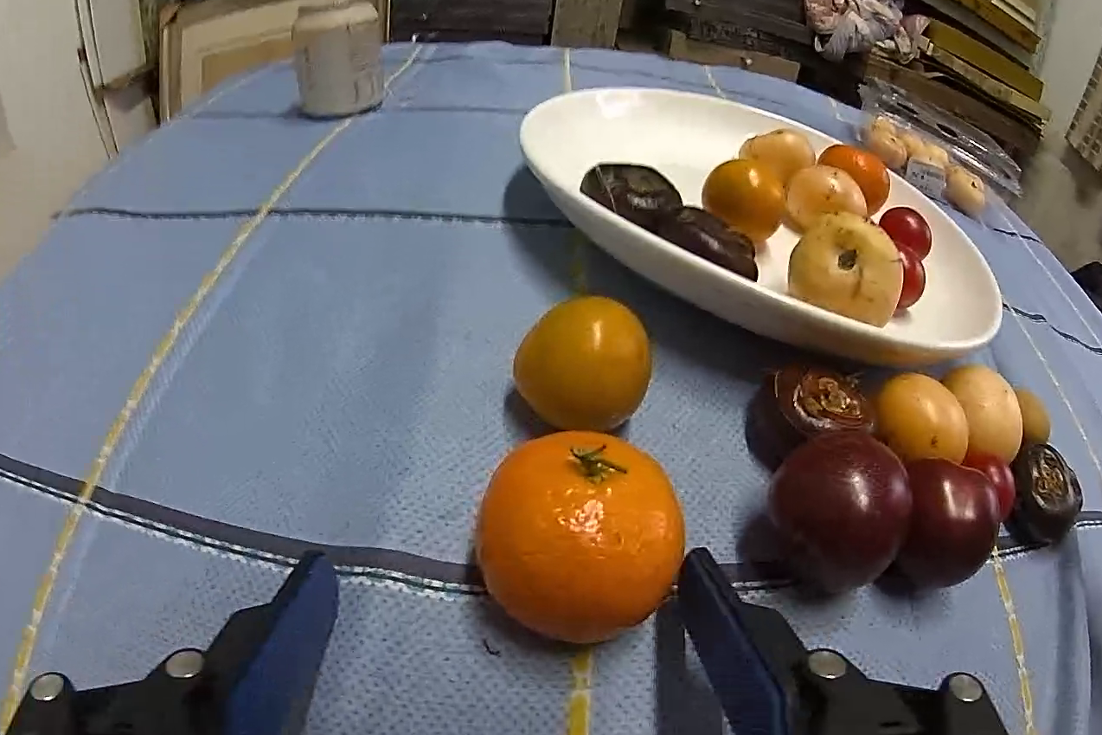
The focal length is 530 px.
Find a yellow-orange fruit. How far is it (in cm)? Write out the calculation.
Location: (582, 364)
Endpoints: (513, 359), (652, 367)
Span in pixels = sqrt((652 - 513)^2 + (367 - 359)^2) = 139 px
Actual span ≈ 3.8 cm
Depth = focal length * actual span / span in pixels = 530 * 3.8 / 139 = 14.5 cm
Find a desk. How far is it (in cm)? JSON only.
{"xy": [178, 364], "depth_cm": 16.8}
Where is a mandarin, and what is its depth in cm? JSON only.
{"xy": [580, 537], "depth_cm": 9.8}
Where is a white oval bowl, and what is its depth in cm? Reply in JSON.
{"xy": [645, 121], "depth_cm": 28.3}
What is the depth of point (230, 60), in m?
0.97
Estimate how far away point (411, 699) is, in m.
0.11
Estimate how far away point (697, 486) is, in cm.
14.5
